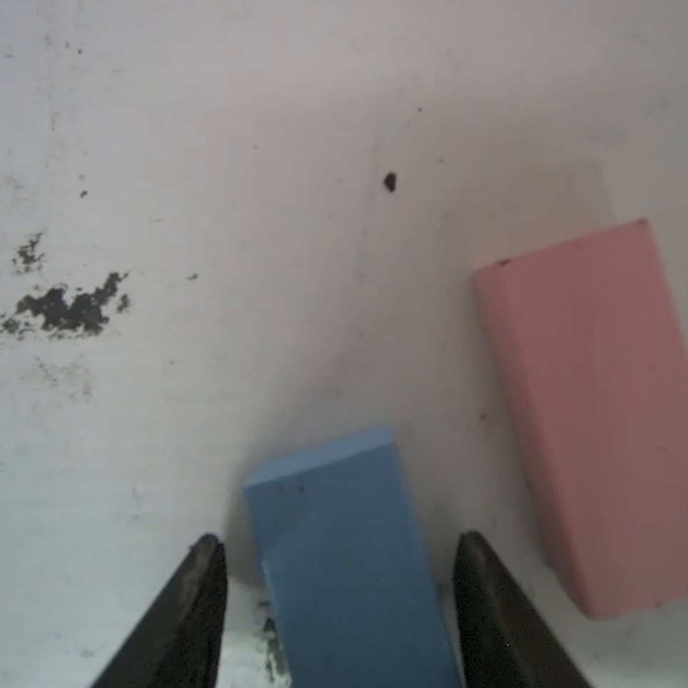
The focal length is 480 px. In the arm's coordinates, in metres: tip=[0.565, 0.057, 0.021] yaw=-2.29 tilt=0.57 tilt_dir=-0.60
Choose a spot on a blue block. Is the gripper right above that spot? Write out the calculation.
Blue block: pixel (347, 568)
Spot straight below the gripper: (341, 560)
Error right in the image ≈ 0.001 m
Error up in the image ≈ 0.003 m
Image right, in the arm's axes = (cos(yaw), sin(yaw)) = (cos(-2.29), sin(-2.29)) = (-0.659, -0.752)
Image up, in the arm's axes = (-sin(yaw), cos(yaw)) = (0.752, -0.659)
Move = error right * image right + error up * image up = 0.001 * (-0.659, -0.752) + 0.003 * (0.752, -0.659) = (0.002, -0.003) m
New position = tip + move = (0.565, 0.057) + (0.002, -0.003) = (0.567, 0.054) m
Distance to move = sqrt(0.002^2 + (-0.003)^2) = 0.004 m
Lined up (within 0.02 m)? 0.004 < 0.02, so yes
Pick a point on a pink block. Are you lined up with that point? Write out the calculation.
Pink block: pixel (609, 412)
Spot straight below the gripper: (341, 560)
Error right in the image ≈ 0.047 m
Error up in the image ≈ 0.029 m
Image right, in the arm's axes = (cos(yaw), sin(yaw)) = (cos(-2.29), sin(-2.29)) = (-0.659, -0.752)
Image up, in the arm's axes = (-sin(yaw), cos(yaw)) = (0.752, -0.659)
Move = error right * image right + error up * image up = 0.047 * (-0.659, -0.752) + 0.029 * (0.752, -0.659) = (-0.009, -0.054) m
New position = tip + move = (0.565, 0.057) + (-0.009, -0.054) = (0.556, 0.003) m
Distance to move = sqrt((-0.009)^2 + (-0.054)^2) = 0.055 m
Lined up (within 0.02 m)? 0.055 >= 0.02, so no
